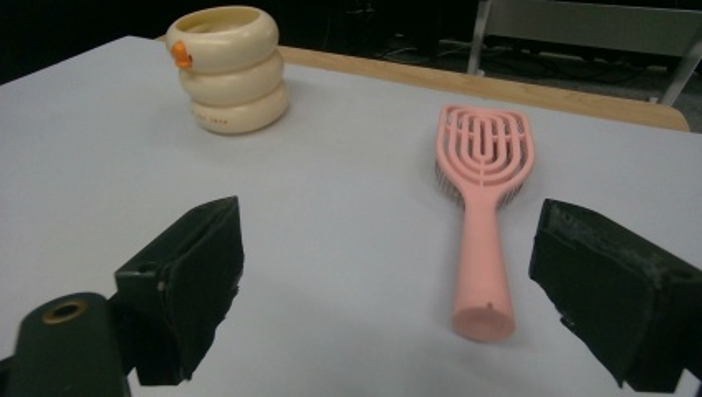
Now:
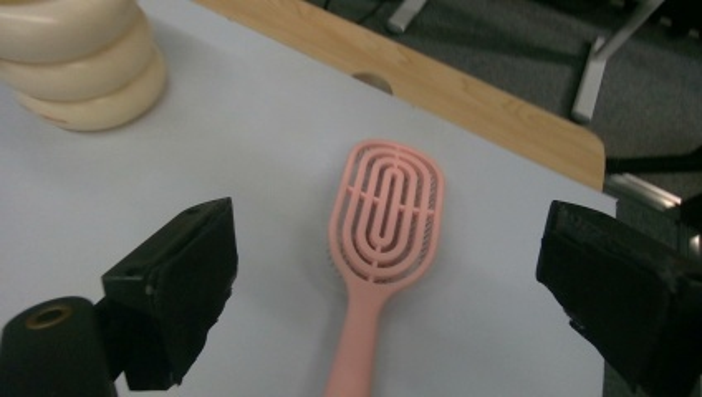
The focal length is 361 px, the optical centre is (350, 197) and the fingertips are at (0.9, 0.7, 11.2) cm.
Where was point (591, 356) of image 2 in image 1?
out of view
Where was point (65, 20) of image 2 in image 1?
[234, 42]
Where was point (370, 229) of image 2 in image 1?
[471, 150]
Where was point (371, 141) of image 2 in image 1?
[456, 105]
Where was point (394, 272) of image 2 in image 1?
[501, 176]
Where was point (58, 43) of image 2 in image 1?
[227, 57]
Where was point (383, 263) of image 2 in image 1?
[489, 171]
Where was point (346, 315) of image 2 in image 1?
[465, 214]
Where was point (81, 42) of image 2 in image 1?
[241, 57]
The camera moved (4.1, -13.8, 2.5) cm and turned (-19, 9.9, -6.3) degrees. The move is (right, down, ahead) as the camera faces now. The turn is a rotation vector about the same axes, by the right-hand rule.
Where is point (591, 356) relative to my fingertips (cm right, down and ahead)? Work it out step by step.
Match in image 1: out of view, so can't triangulate
Depth ≈ 25.0 cm
Right of the camera ≈ 16.9 cm
Down from the camera ≈ 11.1 cm
Offset = (right, down, depth) − fingertips = (16.9, 11.1, 25.0) − (0.9, 0.7, 11.2) = (16.0, 10.4, 13.8) cm
If I closed now, would that point be between the fingertips? no
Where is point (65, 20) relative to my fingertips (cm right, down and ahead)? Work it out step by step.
Match in image 1: (234, 42)
Lens distortion: small
Corrected for the turn = (234, 42) rotated by (19, -9.9, 6.3) degrees = (150, -176)
Disparity in y = -176 − 20 = -196 px
Pixels from centre = -176 − 197 = -373 px
Depth = (focal length × move down − pixels from centre × move ahead) / disparity = (361 × (-13.8) − (-373) × 2.5) / (-196) = (-4981.8 − (-932.5)) / (-196) = -4049.3 / (-196) = 20.7 cm
Right of the camera ≈ -16.5 cm
Down from the camera ≈ -10.3 cm
Offset = (right, down, depth) − fingertips = (-16.5, -10.3, 20.7) − (0.9, 0.7, 11.2) = (-17.4, -11.0, 9.5) cm
If I closed now, would that point be between the fingertips? no
